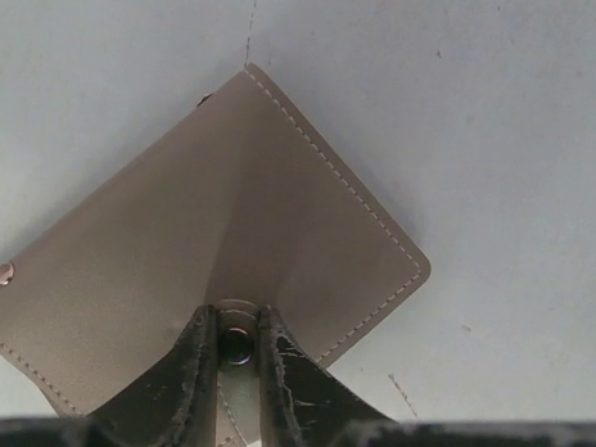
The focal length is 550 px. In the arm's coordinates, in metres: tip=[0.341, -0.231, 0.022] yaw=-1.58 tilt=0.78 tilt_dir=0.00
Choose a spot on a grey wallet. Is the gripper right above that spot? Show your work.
Grey wallet: pixel (212, 229)
Where the gripper would land: (240, 311)
Gap right in the picture ≈ -0.008 m
Gap up in the picture ≈ 0.025 m
Picture right, in the arm's axes = (cos(yaw), sin(yaw)) = (cos(-1.58), sin(-1.58)) = (-0.009, -1.000)
Picture up, in the arm's axes = (-sin(yaw), cos(yaw)) = (1.000, -0.009)
Move = gap right × picture right + gap up × picture up = -0.008 × (-0.009, -1.000) + 0.025 × (1.000, -0.009) = (0.025, 0.008) m
New position = tip + move = (0.341, -0.231) + (0.025, 0.008) = (0.366, -0.223) m
Length of the move = √(0.025² + 0.008²) = 0.026 m
Lined up (within 0.02 m)? 0.026 ≥ 0.02, so no
